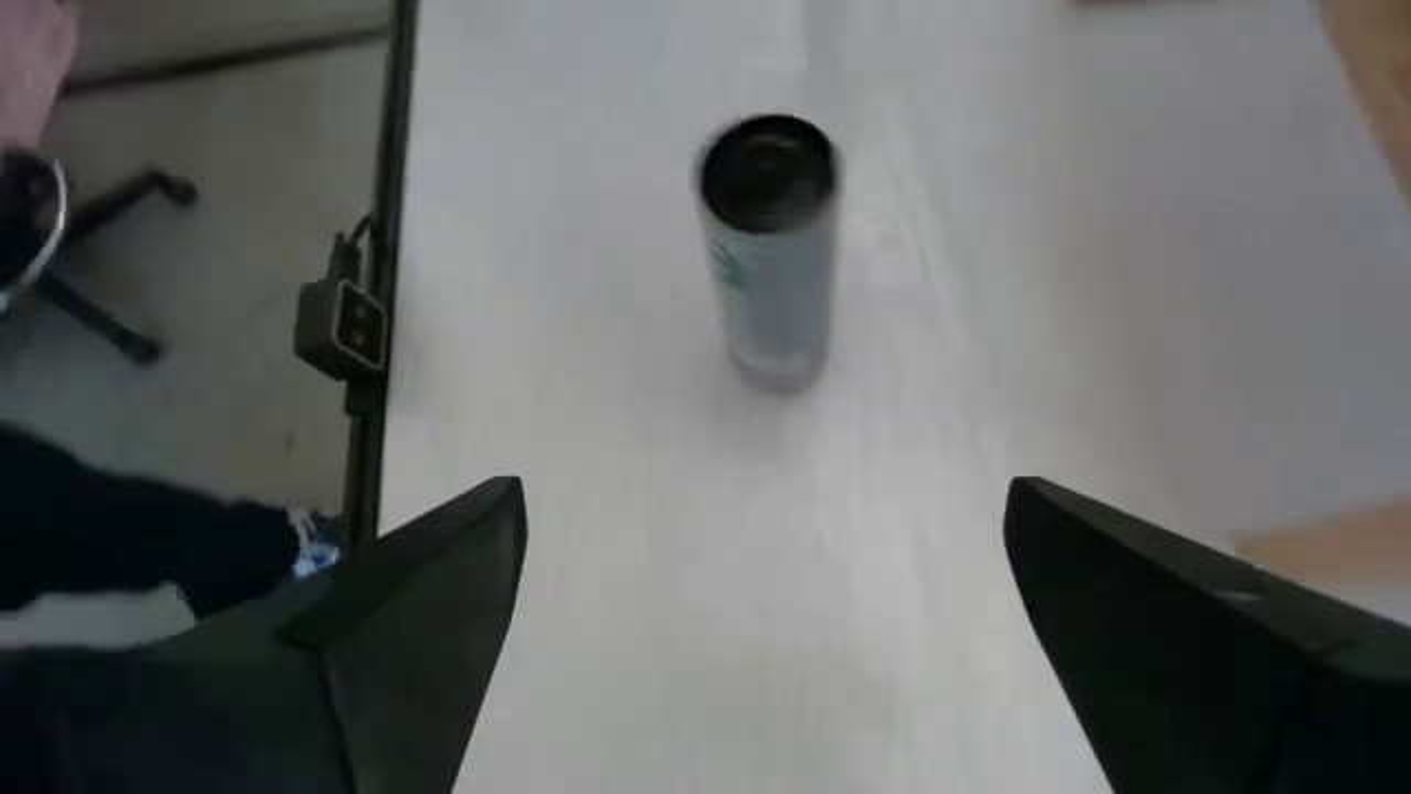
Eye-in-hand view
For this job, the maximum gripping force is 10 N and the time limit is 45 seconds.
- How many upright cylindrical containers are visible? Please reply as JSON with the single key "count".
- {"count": 1}
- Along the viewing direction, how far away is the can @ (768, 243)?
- ~10.7 in
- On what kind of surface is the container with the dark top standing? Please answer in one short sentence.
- It is standing on a pale, whitish tabletop.
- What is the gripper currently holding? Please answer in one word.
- Nothing
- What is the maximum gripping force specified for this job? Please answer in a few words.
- 10 N
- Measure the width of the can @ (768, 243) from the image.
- ~2.0 in
